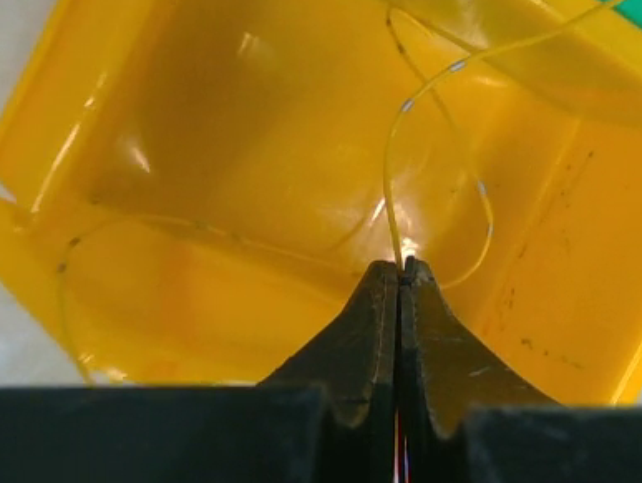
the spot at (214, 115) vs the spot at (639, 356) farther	the spot at (214, 115)
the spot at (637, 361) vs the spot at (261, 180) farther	the spot at (261, 180)
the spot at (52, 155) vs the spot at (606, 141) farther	the spot at (606, 141)
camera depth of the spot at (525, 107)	8.8 inches
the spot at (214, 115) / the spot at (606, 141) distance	5.2 inches
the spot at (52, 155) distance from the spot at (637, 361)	6.3 inches
